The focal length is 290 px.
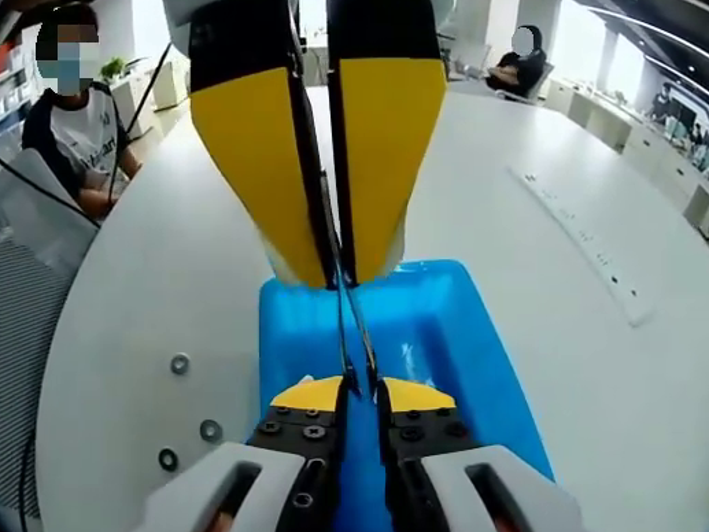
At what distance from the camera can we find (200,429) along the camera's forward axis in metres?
0.142

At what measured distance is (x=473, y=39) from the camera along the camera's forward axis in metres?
2.701

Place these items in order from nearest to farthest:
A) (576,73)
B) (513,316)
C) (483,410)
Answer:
1. (483,410)
2. (513,316)
3. (576,73)

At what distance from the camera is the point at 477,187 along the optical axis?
330 mm

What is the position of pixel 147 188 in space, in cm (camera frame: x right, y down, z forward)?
(-29.2, -10.3, 31.9)

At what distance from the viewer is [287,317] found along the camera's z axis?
16.9 centimetres

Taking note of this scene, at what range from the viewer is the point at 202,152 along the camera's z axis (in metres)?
0.385

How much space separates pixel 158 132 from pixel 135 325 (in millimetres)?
3298

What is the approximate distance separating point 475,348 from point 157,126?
372.8 cm

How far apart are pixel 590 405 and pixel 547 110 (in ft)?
3.307

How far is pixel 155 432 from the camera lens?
13.3 centimetres

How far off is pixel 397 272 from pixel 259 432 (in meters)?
0.120

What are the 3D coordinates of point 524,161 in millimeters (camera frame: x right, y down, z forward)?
(282, -172, 399)

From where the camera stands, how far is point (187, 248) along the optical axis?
0.245 m

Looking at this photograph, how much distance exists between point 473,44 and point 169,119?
3728mm

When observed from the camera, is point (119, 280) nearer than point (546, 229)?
Yes

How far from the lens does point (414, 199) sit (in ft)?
1.002

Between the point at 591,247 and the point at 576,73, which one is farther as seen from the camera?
the point at 576,73

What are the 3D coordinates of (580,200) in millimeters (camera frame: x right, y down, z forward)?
(342, -94, 332)

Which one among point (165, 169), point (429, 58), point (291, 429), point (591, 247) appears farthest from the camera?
point (165, 169)

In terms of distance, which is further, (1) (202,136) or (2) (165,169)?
(2) (165,169)

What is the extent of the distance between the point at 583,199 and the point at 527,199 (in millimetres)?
132

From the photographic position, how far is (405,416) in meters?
0.078
